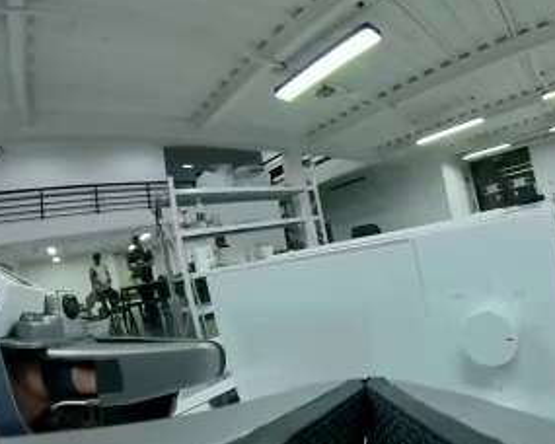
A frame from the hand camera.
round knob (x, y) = (489,335)
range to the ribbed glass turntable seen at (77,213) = Not in view.
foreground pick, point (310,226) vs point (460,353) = Point (460,353).
